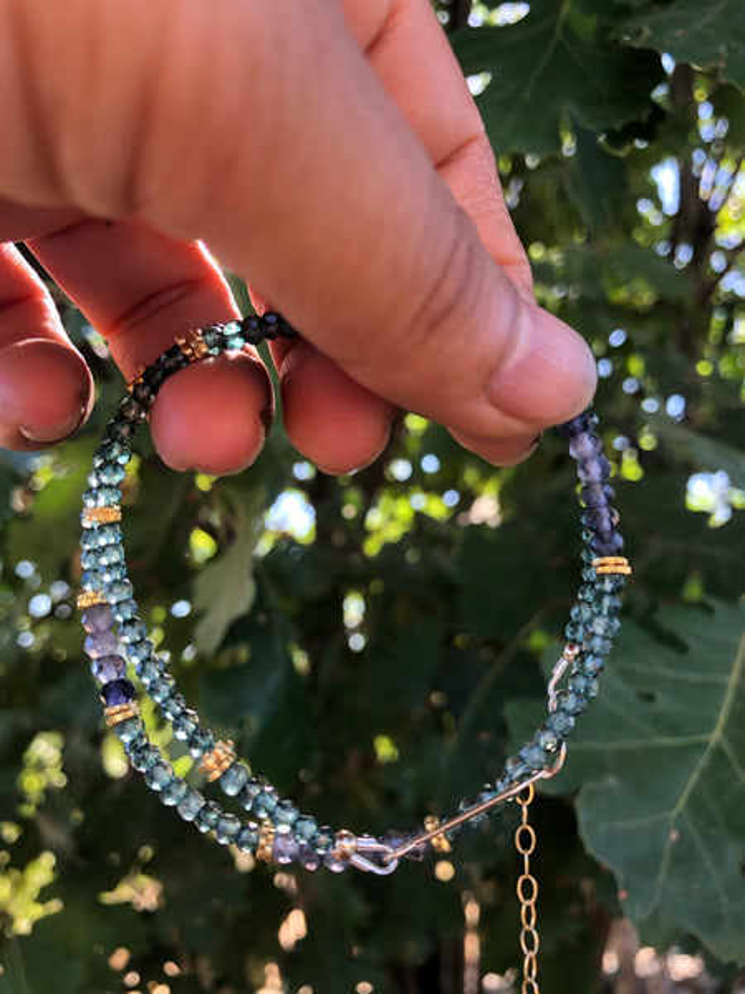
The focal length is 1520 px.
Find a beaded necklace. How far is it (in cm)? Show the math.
Pixel: (217, 759)
Endpoints: (78, 600), (585, 709)
Apparent size = √((585 - 78)² + (709 - 600)²) = 519 px
Real size ≈ 6.4 cm
Distance from the camera = focal length × real size / apparent size = 1520 × 6.4 / 519 = 18.7 cm
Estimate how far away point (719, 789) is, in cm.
21.9
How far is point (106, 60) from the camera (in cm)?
13.8
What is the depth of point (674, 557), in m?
0.28
